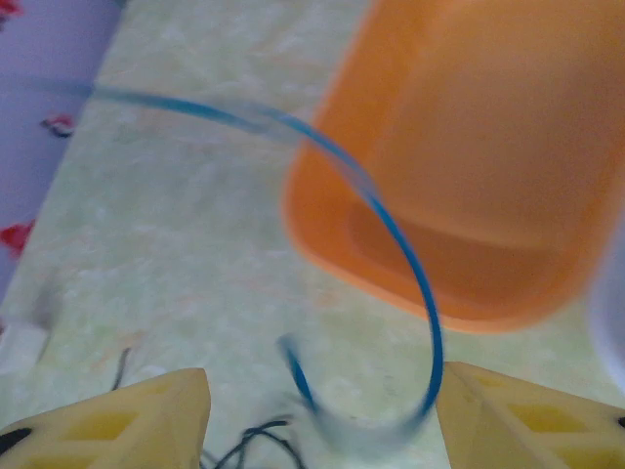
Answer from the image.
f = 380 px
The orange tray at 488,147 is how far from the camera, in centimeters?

roughly 24.2 cm

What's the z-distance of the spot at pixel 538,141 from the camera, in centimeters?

roughly 22.8 cm

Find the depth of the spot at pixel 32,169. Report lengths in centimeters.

roughly 54.4 cm

